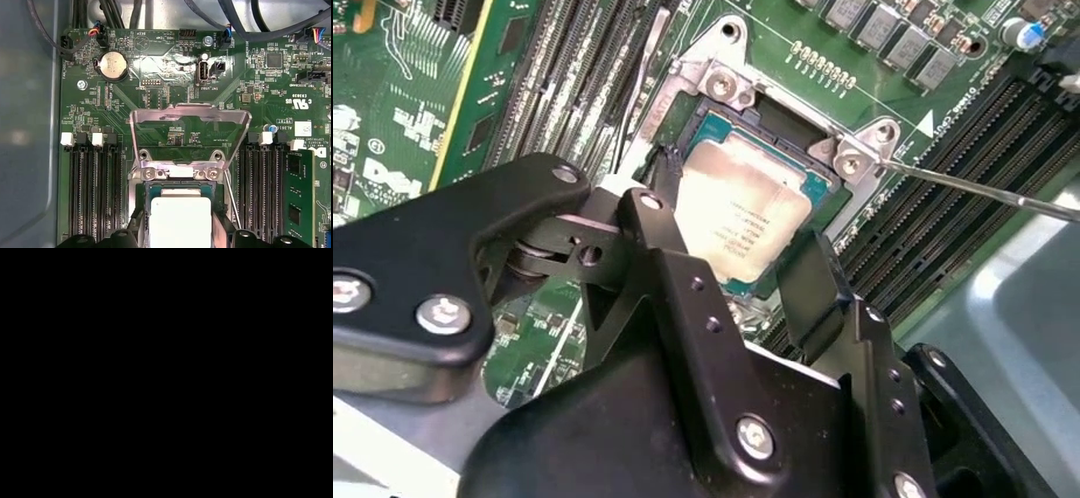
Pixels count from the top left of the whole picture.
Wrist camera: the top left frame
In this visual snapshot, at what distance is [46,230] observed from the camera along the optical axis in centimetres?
14.5

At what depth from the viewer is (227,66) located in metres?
0.166

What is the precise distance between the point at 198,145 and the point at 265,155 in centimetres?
5.0

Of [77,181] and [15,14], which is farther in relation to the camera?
[77,181]

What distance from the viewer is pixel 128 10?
0.598 ft

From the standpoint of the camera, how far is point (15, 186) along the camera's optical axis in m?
0.115

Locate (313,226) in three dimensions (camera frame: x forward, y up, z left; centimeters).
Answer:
(12.8, -6.2, -9.0)

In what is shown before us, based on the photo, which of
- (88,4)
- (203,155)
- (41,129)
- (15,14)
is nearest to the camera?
(15,14)

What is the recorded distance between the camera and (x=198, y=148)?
0.532ft

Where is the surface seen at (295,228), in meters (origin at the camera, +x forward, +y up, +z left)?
(0.143, -0.071, -0.088)

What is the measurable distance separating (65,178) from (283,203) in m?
0.161

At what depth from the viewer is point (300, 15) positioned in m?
0.183

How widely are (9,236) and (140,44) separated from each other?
0.146 m

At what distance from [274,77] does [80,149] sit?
0.505 ft

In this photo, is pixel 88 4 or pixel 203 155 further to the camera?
pixel 88 4

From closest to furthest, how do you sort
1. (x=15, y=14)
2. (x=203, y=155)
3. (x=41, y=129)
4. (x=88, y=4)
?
1. (x=15, y=14)
2. (x=41, y=129)
3. (x=203, y=155)
4. (x=88, y=4)

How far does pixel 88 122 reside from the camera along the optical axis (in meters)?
0.161

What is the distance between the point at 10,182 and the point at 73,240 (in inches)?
1.91

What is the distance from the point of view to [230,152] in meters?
0.162

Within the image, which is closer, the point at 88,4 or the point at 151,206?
the point at 151,206

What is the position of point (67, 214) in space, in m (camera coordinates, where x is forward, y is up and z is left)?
(0.156, -0.066, 0.072)

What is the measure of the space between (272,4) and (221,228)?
18.2 centimetres

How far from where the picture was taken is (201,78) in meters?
0.154
